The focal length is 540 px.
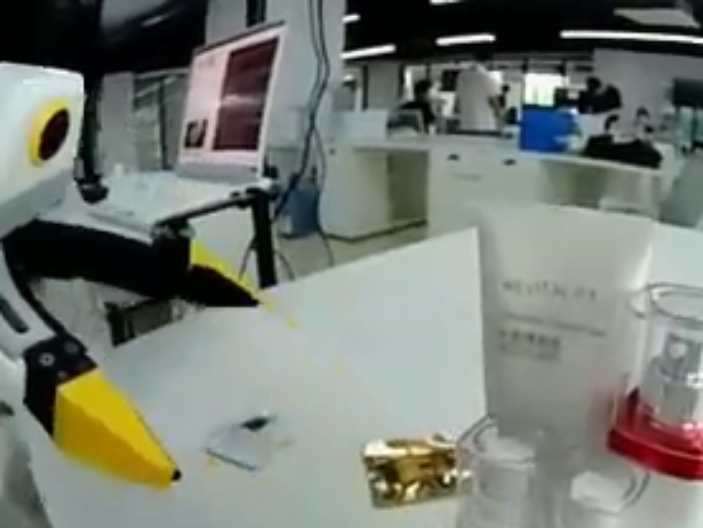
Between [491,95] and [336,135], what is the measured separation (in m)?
1.351

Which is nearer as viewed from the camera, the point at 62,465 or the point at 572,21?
the point at 62,465

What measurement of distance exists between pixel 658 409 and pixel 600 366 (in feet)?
0.081

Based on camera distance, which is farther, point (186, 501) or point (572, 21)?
point (572, 21)

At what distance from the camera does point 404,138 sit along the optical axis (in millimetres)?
3689

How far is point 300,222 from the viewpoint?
4.109 m

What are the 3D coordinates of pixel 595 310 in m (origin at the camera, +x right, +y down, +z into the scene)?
(0.074, 0.013, 0.152)

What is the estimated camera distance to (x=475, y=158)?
2.857 m

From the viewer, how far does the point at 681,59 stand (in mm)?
4309

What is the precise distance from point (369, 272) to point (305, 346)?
0.237 m

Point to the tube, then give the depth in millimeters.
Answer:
[562,343], 160 millimeters

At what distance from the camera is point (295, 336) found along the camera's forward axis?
22.10 inches

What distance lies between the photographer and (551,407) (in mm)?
165

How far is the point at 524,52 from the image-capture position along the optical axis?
197.91 inches

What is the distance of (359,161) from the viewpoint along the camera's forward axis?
12.424 ft

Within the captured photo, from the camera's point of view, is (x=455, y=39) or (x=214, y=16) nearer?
(x=214, y=16)

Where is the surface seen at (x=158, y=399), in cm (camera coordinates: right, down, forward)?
(-18.1, 11.0, 46.1)

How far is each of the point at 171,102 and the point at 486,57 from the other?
123.51 inches
